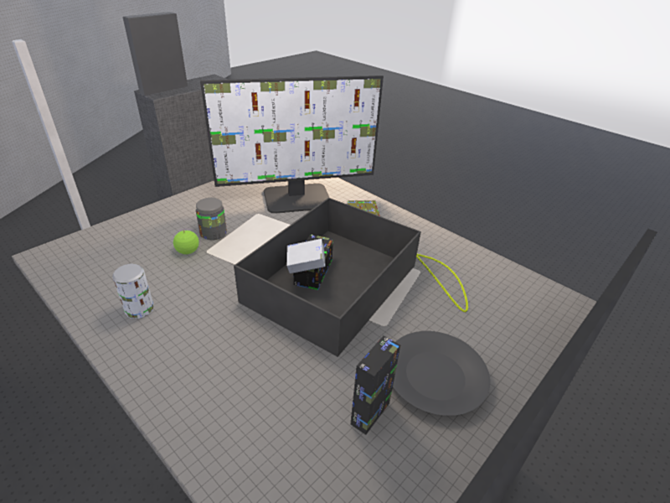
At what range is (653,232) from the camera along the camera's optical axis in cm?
100.6

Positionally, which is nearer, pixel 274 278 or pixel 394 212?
pixel 274 278

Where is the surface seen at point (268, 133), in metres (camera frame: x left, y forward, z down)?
(0.206, 1.366, -0.364)

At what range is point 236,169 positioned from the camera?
141.3 cm

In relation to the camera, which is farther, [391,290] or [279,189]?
[279,189]

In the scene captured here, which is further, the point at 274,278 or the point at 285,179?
the point at 285,179

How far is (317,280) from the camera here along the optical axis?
1134 mm

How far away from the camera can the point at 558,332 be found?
107.1cm

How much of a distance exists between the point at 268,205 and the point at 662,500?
1749 mm

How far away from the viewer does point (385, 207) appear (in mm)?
1509

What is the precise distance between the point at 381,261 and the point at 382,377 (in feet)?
1.742

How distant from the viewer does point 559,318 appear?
1110mm

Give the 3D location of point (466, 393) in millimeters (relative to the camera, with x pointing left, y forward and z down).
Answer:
(-272, 911, 293)

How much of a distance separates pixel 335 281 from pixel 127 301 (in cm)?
50.9

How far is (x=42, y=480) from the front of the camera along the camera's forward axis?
1.558 m

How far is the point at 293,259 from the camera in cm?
109.0

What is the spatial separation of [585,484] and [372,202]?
130.4 centimetres
